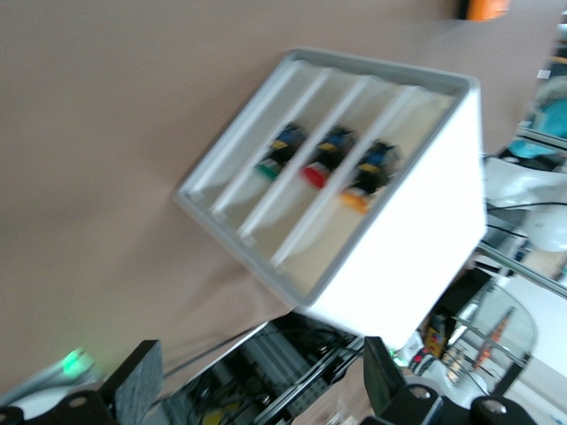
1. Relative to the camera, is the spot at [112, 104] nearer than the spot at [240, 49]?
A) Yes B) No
A
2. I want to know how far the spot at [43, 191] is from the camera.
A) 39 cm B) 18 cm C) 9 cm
A
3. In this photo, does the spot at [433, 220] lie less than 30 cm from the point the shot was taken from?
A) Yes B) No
B
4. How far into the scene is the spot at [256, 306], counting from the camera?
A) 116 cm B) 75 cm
B
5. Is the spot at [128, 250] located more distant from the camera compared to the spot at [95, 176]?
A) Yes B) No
A
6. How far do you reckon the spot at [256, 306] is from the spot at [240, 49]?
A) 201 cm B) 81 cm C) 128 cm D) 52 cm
D
